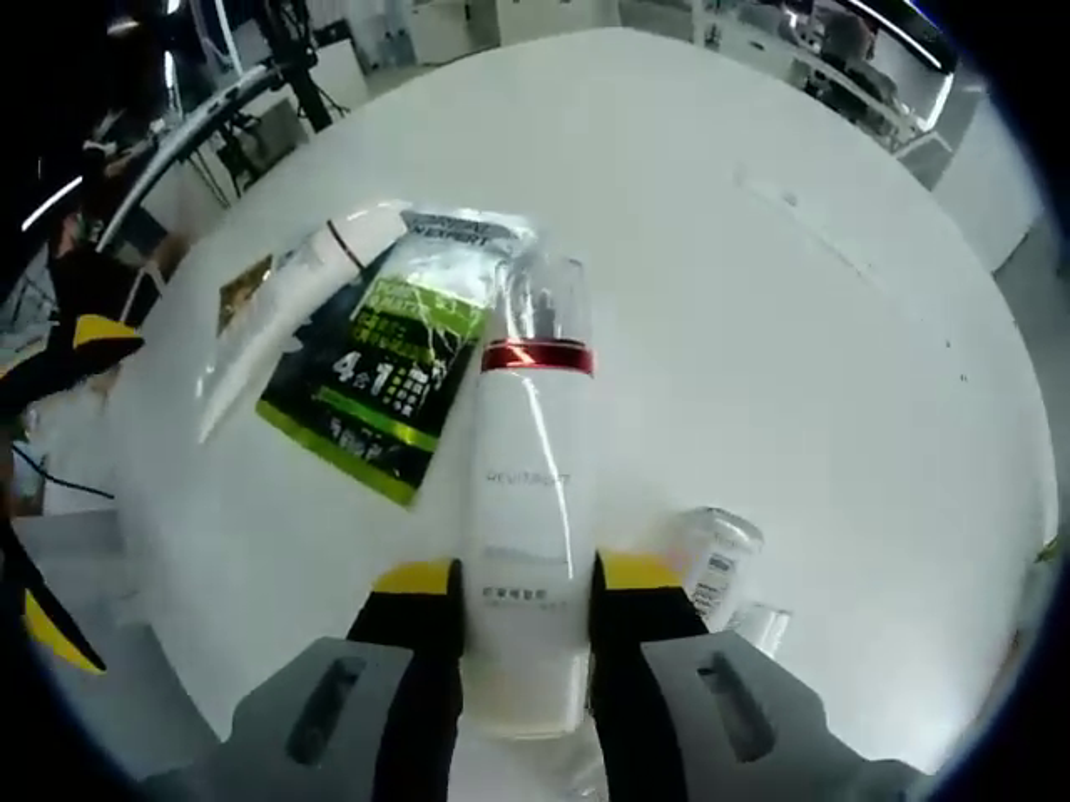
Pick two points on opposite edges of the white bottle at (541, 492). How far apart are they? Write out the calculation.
Actual size: about 3.8 cm
Edge pixels: (465, 492), (592, 492)
Size in pixels = 592 - 465 = 127 px
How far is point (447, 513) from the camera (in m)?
0.14
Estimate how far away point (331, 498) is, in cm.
14.1
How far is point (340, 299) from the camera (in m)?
0.18
